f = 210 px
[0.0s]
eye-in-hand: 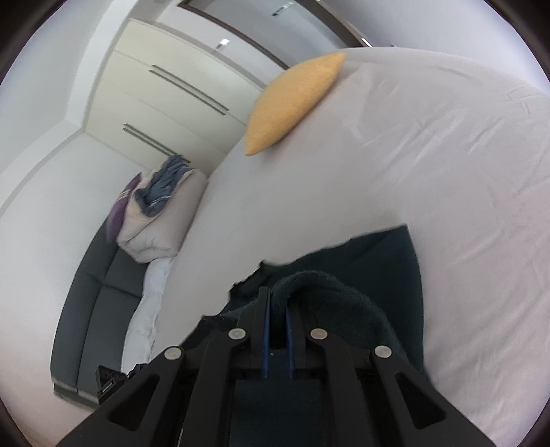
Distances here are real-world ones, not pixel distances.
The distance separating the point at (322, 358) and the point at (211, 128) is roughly 236.5 cm.
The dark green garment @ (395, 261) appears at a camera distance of 17.0 cm.
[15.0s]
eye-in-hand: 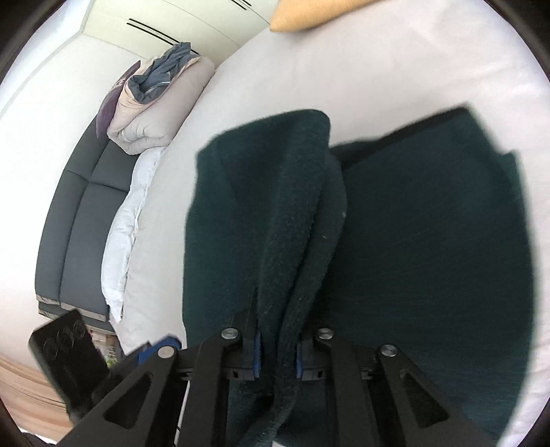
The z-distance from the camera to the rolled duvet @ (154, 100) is 80.4 cm.
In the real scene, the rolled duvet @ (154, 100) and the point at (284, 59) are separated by 84.0 cm, point to point.
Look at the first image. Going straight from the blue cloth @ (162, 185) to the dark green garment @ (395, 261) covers 131.7 cm.
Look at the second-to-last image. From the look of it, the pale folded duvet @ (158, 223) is 112.9 cm from the camera.
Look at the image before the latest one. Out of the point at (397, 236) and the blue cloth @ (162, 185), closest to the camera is the point at (397, 236).
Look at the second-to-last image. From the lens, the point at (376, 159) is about 26.0 cm away.
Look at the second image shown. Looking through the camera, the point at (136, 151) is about 114.3 cm away.
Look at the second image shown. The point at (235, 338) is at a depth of 7.7 cm.
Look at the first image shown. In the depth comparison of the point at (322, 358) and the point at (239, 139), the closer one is the point at (322, 358).
